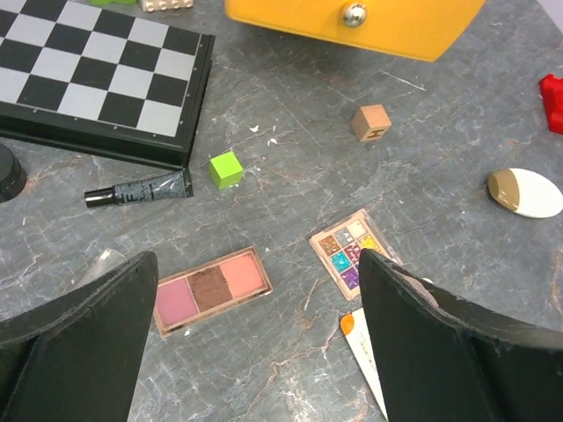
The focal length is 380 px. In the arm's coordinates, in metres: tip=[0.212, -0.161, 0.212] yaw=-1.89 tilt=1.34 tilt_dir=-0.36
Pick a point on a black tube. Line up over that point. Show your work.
Black tube: at (169, 186)
Going straight down, the gripper lands at: (211, 334)
Error right in the image ≈ -0.050 m
Error up in the image ≈ 0.131 m
Image right, in the arm's axes = (cos(yaw), sin(yaw)) = (cos(-1.89), sin(-1.89)) = (-0.314, -0.949)
Image up, in the arm's axes = (-sin(yaw), cos(yaw)) = (0.949, -0.314)
Move = error right × image right + error up × image up = -0.050 × (-0.314, -0.949) + 0.131 × (0.949, -0.314) = (0.140, 0.006) m
New position = tip + move = (0.212, -0.161) + (0.140, 0.006) = (0.352, -0.155) m
Length of the move = √(0.140² + 0.006²) = 0.140 m
Lined up already (within 0.02 m)? 0.140 ≥ 0.02, so no
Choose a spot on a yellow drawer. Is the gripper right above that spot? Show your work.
Yellow drawer: at (410, 28)
Going straight down, the gripper lands at: (211, 334)
Error right in the image ≈ 0.158 m
Error up in the image ≈ 0.259 m
Image right, in the arm's axes = (cos(yaw), sin(yaw)) = (cos(-1.89), sin(-1.89)) = (-0.314, -0.949)
Image up, in the arm's axes = (-sin(yaw), cos(yaw)) = (0.949, -0.314)
Move = error right × image right + error up × image up = 0.158 × (-0.314, -0.949) + 0.259 × (0.949, -0.314) = (0.196, -0.231) m
New position = tip + move = (0.212, -0.161) + (0.196, -0.231) = (0.408, -0.392) m
Length of the move = √(0.196² + (-0.231)²) = 0.303 m
Lined up (within 0.02 m)? 0.303 ≥ 0.02, so no
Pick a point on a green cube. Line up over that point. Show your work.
Green cube: at (226, 169)
Going straight down, the gripper lands at: (211, 334)
Error right in the image ≈ 0.004 m
Error up in the image ≈ 0.151 m
Image right, in the arm's axes = (cos(yaw), sin(yaw)) = (cos(-1.89), sin(-1.89)) = (-0.314, -0.949)
Image up, in the arm's axes = (-sin(yaw), cos(yaw)) = (0.949, -0.314)
Move = error right × image right + error up × image up = 0.004 × (-0.314, -0.949) + 0.151 × (0.949, -0.314) = (0.142, -0.051) m
New position = tip + move = (0.212, -0.161) + (0.142, -0.051) = (0.354, -0.212) m
Length of the move = √(0.142² + (-0.051)²) = 0.151 m
Lined up already (within 0.02 m)? 0.151 ≥ 0.02, so no
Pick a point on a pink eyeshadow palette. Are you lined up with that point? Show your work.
Pink eyeshadow palette: at (208, 289)
Going straight down, the gripper lands at: (211, 334)
Error right in the image ≈ -0.007 m
Error up in the image ≈ 0.037 m
Image right, in the arm's axes = (cos(yaw), sin(yaw)) = (cos(-1.89), sin(-1.89)) = (-0.314, -0.949)
Image up, in the arm's axes = (-sin(yaw), cos(yaw)) = (0.949, -0.314)
Move = error right × image right + error up × image up = -0.007 × (-0.314, -0.949) + 0.037 × (0.949, -0.314) = (0.037, -0.005) m
New position = tip + move = (0.212, -0.161) + (0.037, -0.005) = (0.249, -0.166) m
Length of the move = √(0.037² + (-0.005)²) = 0.037 m
Lined up (within 0.02 m)? 0.037 ≥ 0.02, so no
